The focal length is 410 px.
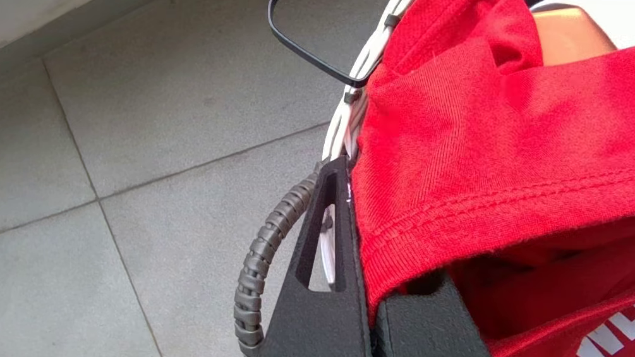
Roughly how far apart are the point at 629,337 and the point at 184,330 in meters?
0.684

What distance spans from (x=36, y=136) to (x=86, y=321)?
0.351 metres

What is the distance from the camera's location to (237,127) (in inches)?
24.19

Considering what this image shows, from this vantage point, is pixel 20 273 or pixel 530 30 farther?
pixel 20 273

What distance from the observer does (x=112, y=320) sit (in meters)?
0.744

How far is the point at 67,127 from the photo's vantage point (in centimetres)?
68.2

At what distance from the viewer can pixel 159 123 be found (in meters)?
0.642

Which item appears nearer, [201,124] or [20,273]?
[201,124]

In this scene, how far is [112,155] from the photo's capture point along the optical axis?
67.4 cm

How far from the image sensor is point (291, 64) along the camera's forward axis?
57.7cm

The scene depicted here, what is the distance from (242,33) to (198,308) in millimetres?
451

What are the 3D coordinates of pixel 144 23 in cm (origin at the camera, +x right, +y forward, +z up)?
(-25.9, 61.2, 23.1)

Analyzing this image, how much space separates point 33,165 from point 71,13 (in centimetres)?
31.0

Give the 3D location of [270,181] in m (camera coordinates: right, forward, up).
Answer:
(-0.073, 0.618, -0.003)

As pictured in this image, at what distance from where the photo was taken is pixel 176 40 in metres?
0.608

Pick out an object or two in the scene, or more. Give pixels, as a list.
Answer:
- garment [514, 144]

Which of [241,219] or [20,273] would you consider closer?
[241,219]

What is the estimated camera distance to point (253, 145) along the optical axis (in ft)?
2.016
